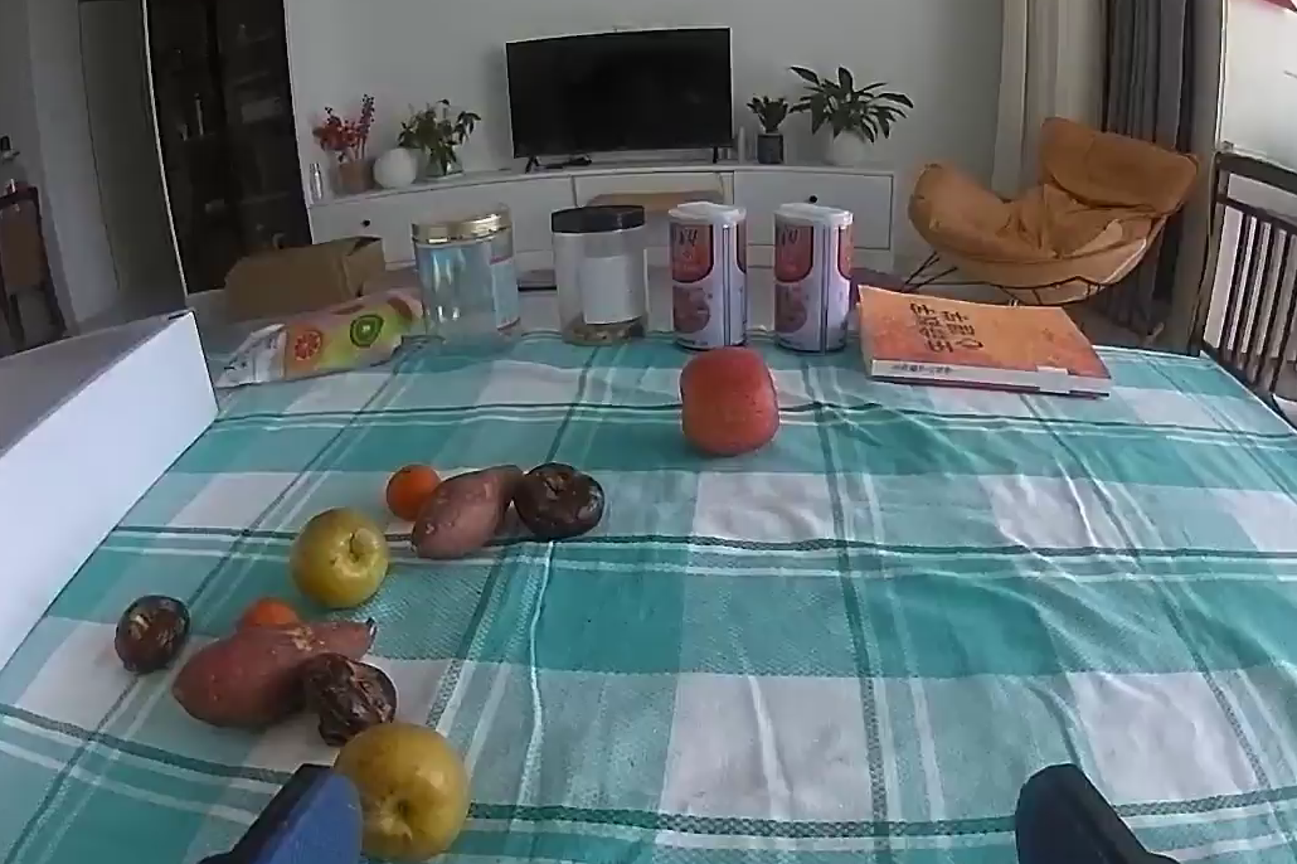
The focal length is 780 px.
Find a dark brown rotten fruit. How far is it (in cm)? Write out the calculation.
Location: (557, 501)
Edges: (514, 501), (603, 501)
Size in pixels = 603 - 514 = 89 px
Actual size ~ 4.8 cm
Distance = focal length * actual size / size in pixels = 780 * 4.8 / 89 = 42.1 cm
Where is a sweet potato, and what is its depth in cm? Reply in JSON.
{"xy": [242, 678], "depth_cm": 27.9}
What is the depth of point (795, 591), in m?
0.369
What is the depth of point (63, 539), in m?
0.380
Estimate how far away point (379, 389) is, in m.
0.610
